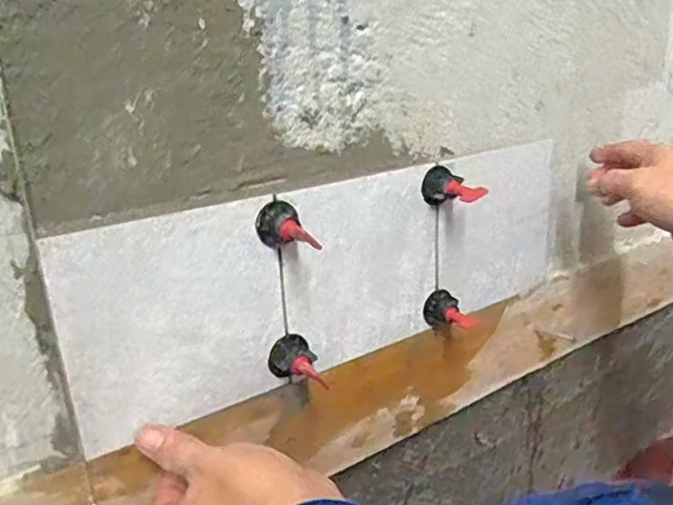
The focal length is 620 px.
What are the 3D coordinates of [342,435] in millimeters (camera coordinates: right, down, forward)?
(5, 154, 518)

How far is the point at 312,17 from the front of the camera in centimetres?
42.7

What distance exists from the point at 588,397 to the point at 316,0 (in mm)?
610

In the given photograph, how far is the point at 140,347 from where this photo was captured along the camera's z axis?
40.3 centimetres

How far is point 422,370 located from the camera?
56.0cm

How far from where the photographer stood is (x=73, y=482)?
1.311ft

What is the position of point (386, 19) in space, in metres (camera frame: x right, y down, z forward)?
(0.037, -0.174, 0.459)

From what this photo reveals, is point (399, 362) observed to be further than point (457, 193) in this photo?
Yes

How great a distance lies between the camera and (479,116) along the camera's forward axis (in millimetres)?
541

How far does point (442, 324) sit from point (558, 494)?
0.345 metres

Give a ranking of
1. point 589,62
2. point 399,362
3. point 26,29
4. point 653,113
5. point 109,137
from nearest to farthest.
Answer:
point 26,29, point 109,137, point 399,362, point 589,62, point 653,113

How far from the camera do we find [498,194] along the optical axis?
1.802 ft

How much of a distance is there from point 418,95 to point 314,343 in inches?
8.44

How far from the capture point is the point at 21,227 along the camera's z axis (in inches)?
14.12

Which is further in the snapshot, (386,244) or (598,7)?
(598,7)

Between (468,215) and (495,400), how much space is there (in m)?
0.242

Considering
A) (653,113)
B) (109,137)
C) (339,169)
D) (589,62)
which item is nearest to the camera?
(109,137)

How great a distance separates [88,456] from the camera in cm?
39.6

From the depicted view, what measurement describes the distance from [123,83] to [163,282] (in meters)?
0.123

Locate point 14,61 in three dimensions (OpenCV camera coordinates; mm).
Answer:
(-172, -102, 337)

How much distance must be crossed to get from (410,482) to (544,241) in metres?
0.279

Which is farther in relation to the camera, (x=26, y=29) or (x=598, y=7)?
(x=598, y=7)

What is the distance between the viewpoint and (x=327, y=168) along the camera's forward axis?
0.462 metres
